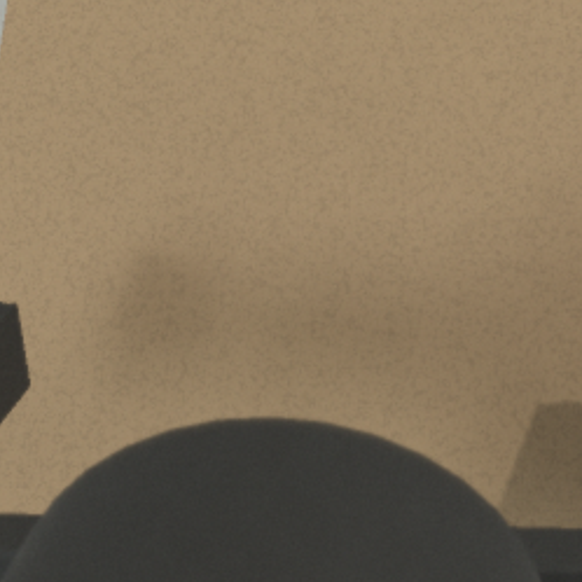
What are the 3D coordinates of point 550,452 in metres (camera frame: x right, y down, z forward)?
(0.053, 0.032, 0.145)

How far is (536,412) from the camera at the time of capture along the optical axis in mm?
146

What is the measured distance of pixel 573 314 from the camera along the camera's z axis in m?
0.145

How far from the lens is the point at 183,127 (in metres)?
0.162

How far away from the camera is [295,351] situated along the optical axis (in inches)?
6.14

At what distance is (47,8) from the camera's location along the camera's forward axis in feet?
0.557

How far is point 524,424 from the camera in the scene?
14.7 centimetres

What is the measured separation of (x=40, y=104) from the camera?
16.9 centimetres

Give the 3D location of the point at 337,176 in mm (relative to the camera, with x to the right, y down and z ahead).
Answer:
(11, -25, 155)

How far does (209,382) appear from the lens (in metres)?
0.159

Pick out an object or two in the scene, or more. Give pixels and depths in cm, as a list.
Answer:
- box [302, 185]: 15.7 cm
